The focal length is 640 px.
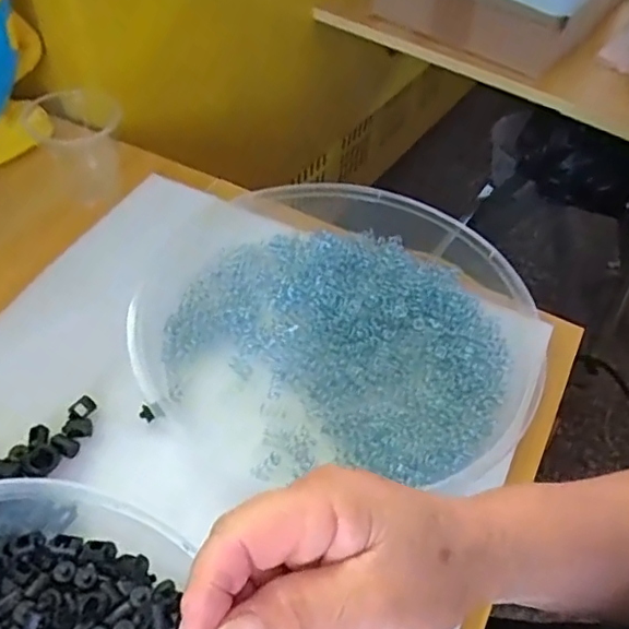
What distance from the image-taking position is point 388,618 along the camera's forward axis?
0.20 meters

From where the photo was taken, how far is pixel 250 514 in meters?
0.20

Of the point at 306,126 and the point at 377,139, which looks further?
the point at 377,139

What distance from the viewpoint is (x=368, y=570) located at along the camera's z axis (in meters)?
0.20

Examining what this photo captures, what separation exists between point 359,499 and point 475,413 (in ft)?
0.60

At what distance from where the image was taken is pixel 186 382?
38.1cm

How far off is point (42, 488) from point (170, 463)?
6.9cm

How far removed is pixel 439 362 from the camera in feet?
1.31

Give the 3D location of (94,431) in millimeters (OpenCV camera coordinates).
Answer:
(-121, 65, 355)

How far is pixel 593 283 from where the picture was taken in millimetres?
1655

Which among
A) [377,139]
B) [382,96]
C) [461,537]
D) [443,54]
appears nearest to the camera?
[461,537]

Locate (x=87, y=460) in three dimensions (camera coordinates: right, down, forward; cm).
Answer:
(-12.0, 7.7, 34.1)

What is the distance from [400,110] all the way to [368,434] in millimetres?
1237

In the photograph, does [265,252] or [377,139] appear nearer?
[265,252]

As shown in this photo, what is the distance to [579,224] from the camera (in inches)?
63.88

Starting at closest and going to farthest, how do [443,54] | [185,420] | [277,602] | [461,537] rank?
[277,602], [461,537], [185,420], [443,54]

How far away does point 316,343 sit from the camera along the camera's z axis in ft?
1.32

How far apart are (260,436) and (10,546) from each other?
0.13 m

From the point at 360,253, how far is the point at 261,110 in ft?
3.27

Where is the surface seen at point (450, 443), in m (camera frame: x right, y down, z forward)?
(0.077, 0.074, 0.358)

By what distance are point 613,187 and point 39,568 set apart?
2.871 feet

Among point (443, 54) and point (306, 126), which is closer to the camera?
point (443, 54)

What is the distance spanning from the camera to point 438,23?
0.84 metres
